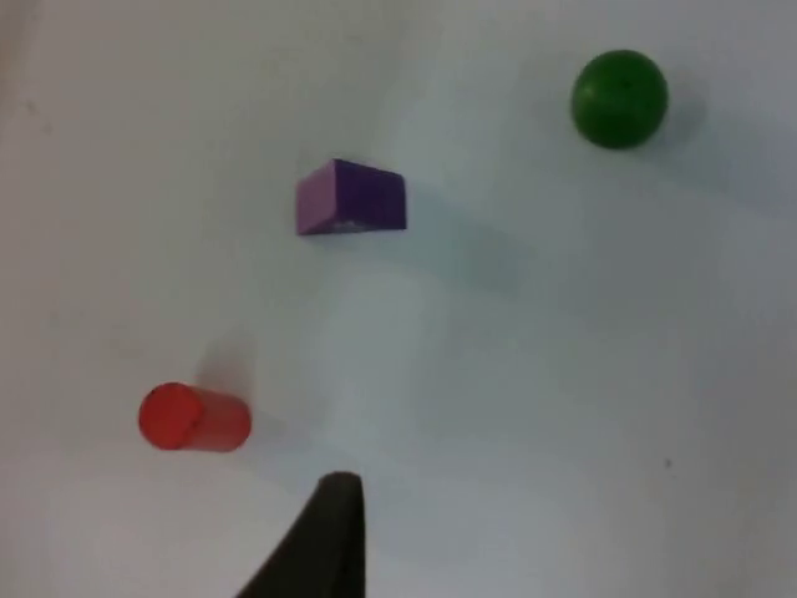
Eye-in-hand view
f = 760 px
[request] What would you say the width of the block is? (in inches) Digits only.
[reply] 1.4
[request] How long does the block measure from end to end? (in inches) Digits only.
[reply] 2.3
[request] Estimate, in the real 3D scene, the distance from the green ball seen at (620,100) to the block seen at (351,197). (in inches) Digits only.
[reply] 5.2
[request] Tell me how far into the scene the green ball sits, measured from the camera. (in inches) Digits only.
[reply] 13.5
